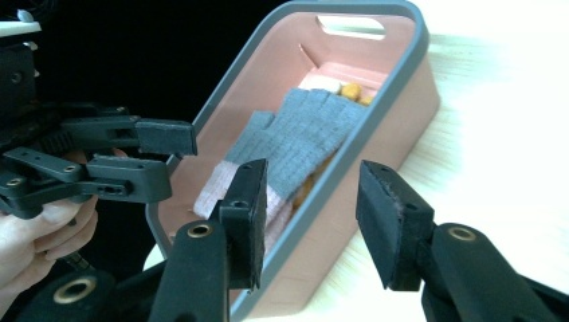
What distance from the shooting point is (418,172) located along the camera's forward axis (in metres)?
0.24

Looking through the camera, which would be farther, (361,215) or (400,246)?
(361,215)

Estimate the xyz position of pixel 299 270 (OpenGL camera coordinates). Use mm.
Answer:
(12, -80, -213)

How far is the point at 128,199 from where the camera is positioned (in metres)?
0.16

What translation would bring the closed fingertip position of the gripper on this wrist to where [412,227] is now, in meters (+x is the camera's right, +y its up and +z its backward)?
(0.022, -0.009, 0.043)

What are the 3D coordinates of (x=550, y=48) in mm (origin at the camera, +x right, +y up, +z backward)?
(198, 83, -215)

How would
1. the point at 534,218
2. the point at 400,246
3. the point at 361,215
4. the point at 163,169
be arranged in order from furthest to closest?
the point at 534,218, the point at 163,169, the point at 361,215, the point at 400,246

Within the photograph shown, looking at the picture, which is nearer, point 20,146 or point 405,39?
point 20,146

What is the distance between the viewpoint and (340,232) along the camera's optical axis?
22.8 centimetres

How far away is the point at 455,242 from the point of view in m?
0.06

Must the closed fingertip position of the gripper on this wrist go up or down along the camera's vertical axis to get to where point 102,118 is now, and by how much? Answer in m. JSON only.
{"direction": "up", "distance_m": 0.036}

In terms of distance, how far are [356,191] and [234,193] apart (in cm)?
15.6

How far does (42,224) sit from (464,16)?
1.212 ft

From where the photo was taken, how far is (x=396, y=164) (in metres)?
0.24

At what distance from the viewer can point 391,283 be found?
0.07 meters

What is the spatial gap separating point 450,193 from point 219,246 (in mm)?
207

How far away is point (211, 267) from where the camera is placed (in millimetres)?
56

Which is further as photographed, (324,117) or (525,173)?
(324,117)

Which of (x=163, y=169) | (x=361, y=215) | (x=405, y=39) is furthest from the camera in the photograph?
(x=405, y=39)

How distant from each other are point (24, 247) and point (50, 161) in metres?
0.07

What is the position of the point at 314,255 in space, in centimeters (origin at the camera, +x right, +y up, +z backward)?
(2.3, -7.0, -21.7)

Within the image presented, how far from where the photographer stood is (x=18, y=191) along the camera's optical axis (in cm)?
13.8

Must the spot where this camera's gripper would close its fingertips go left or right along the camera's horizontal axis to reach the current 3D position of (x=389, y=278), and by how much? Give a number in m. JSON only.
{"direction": "right", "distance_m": 0.019}

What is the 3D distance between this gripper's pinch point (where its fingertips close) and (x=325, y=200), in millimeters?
79

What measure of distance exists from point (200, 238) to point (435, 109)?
0.24 metres

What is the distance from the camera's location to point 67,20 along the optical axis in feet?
2.22

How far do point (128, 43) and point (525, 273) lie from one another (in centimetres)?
87.8
